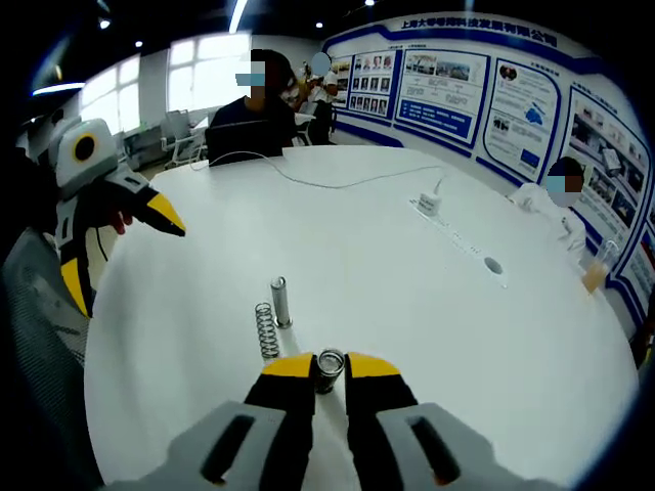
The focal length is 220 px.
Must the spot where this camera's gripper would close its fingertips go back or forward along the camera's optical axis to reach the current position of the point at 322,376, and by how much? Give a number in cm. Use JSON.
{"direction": "back", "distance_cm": 2.0}

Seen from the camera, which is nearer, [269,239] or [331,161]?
[269,239]

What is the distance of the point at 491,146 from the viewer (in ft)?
4.584

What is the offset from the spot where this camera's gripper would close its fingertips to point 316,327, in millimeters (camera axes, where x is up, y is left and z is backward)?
(-7, 18, -65)

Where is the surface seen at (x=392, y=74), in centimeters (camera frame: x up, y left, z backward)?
(236.4, -80.7, -202.6)

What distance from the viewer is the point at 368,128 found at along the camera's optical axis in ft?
9.391

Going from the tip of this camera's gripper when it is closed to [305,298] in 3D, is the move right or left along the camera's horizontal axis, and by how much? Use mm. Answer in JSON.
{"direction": "left", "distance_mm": 30}

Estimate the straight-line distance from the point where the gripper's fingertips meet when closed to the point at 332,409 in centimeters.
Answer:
5.8

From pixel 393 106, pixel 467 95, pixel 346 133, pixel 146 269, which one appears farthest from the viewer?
pixel 346 133

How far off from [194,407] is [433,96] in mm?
2739

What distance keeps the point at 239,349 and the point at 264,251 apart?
0.438 ft

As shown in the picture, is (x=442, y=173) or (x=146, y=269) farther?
(x=442, y=173)

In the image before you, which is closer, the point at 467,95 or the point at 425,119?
the point at 467,95

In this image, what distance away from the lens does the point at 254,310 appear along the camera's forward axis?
196mm

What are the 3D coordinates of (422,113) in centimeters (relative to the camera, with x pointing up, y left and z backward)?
(162.6, -105.3, -195.3)

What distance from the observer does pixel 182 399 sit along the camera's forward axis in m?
0.113

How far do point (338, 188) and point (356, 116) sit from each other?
11.002 ft

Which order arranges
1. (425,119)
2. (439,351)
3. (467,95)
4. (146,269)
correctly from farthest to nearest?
(425,119)
(467,95)
(146,269)
(439,351)

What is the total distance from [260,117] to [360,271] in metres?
0.791

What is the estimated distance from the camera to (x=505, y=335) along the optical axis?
187 millimetres

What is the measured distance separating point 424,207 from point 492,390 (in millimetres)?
331

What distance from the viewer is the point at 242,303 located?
20.0 centimetres

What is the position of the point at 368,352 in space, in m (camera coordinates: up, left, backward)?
(-0.088, -0.033, -0.174)

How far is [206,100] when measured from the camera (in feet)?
9.480

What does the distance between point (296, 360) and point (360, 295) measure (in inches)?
5.72

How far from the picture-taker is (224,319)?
0.183 m

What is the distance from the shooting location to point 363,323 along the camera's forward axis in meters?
0.198
